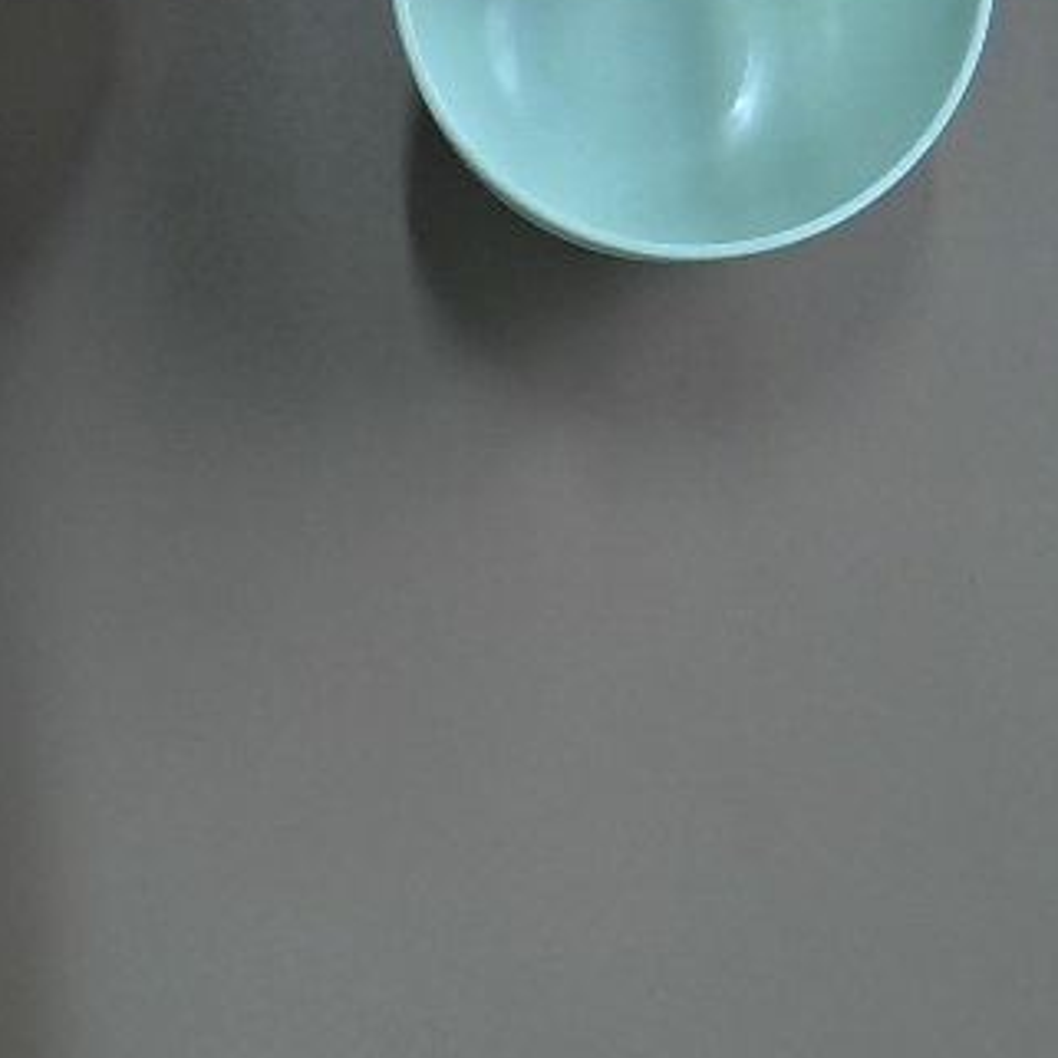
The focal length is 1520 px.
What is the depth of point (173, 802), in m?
0.393
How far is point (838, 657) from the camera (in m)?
0.397
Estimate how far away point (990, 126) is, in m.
0.398
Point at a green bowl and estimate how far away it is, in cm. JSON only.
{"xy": [687, 51], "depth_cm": 38.9}
